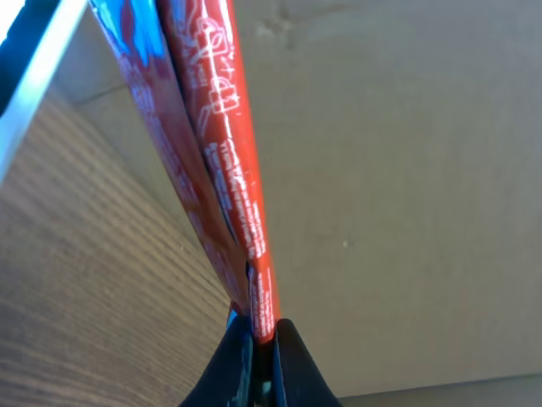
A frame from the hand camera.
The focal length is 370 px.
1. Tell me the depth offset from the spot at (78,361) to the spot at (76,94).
0.043 m.
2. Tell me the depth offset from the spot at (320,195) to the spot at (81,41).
-0.089 m.
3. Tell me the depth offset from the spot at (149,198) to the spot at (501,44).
-0.043 m.
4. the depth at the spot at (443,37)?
0.189 m.
